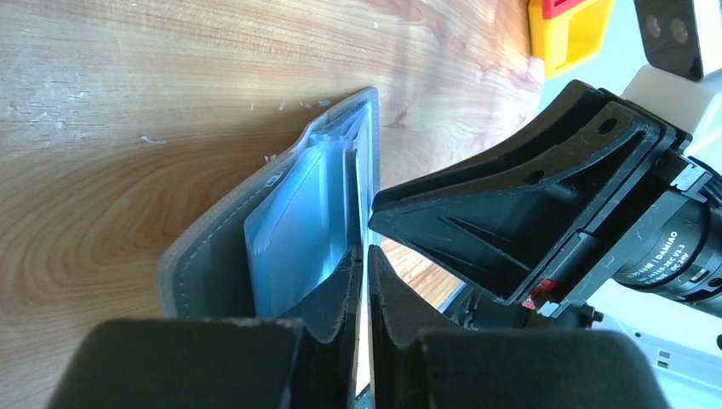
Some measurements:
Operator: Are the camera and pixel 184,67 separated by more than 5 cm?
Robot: Yep
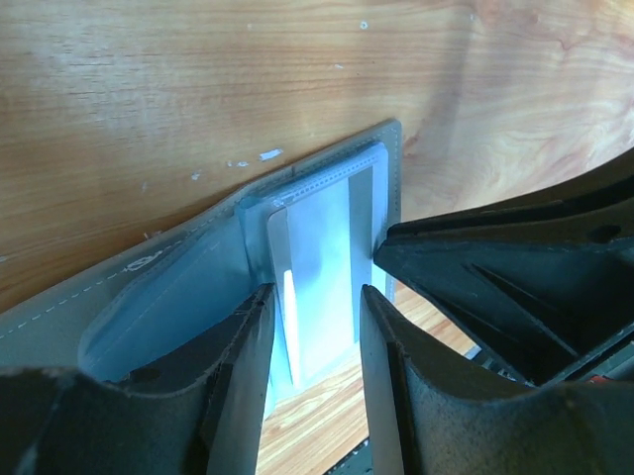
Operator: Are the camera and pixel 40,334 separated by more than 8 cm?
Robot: Yep
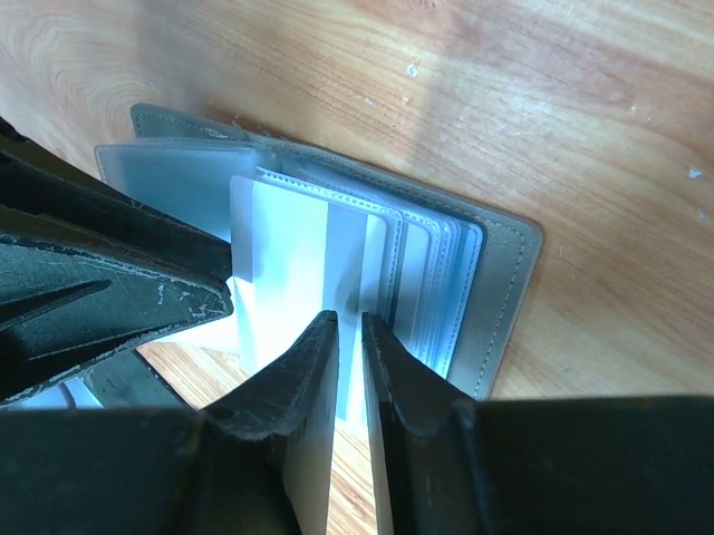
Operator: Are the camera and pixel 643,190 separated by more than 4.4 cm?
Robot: Yep
